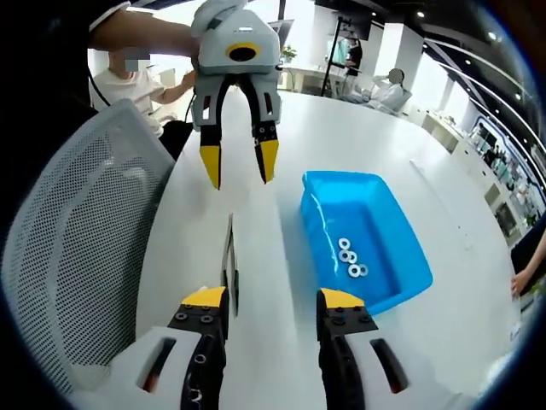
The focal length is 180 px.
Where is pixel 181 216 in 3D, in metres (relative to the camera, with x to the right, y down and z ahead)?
(-0.123, 0.010, 0.213)

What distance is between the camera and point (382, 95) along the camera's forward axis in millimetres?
1516

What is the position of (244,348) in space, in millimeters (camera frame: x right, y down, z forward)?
(-28, 127, 127)

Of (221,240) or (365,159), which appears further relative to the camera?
(365,159)

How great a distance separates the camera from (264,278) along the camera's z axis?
17.6cm

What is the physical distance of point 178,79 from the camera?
2708 millimetres

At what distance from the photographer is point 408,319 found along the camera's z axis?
0.472 feet

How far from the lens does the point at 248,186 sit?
259mm

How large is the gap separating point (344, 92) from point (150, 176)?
97.98 inches

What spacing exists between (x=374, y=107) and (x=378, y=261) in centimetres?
199.8

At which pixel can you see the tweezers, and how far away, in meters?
(229,260), 0.184 meters

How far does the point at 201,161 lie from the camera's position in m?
0.290

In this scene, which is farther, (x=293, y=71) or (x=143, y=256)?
(x=293, y=71)

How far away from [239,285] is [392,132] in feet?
2.236

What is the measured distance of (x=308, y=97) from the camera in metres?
0.620

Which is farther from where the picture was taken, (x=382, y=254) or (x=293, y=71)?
(x=293, y=71)

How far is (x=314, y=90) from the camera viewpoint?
2.076 metres

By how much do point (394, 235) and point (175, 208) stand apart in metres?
0.291
